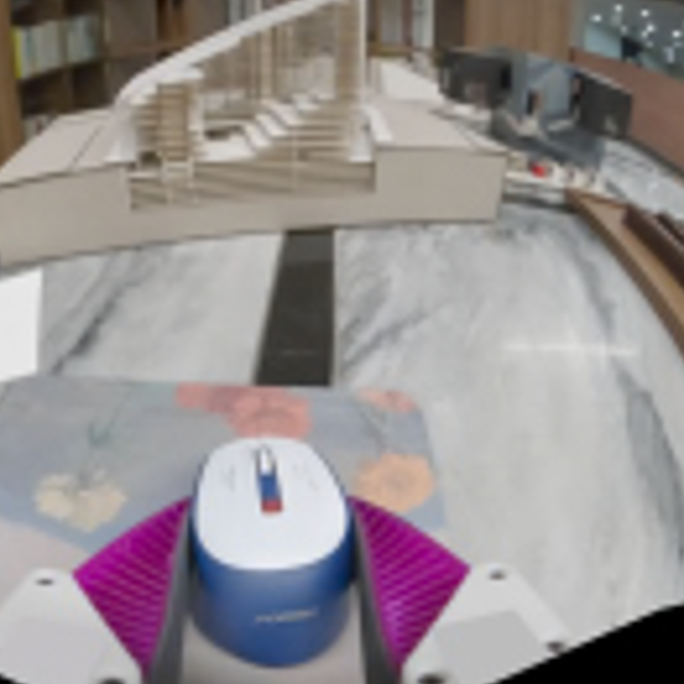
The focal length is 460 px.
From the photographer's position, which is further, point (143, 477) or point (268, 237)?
point (268, 237)

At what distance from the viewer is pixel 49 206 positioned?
335 mm

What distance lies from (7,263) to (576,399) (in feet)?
1.642

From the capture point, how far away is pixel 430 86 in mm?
1081

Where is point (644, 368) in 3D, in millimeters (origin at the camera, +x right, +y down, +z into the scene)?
(265, 24, 325)

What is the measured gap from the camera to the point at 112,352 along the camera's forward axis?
275 mm

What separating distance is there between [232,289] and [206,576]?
0.255 metres

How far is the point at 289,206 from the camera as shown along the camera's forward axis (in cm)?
41.9

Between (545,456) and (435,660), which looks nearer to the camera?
(435,660)

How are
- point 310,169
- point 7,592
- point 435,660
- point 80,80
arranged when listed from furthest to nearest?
point 80,80 > point 310,169 > point 7,592 > point 435,660

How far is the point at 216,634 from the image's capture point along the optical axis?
0.451 feet

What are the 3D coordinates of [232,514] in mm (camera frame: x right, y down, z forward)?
(-33, 55, 136)

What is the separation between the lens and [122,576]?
95 mm

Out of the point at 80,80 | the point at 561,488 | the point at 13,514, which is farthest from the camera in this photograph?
the point at 80,80

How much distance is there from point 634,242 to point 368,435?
0.521m

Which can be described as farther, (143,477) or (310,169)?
(310,169)

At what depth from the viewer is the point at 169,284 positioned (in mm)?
346

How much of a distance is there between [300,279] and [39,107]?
8.699ft

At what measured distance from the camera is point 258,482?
14.9 cm

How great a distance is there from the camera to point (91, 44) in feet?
6.668

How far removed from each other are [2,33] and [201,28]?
1454 millimetres

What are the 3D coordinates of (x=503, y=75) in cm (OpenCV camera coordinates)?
(30.0, -44.4, 65.0)

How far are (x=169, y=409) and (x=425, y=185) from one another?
13.53 inches
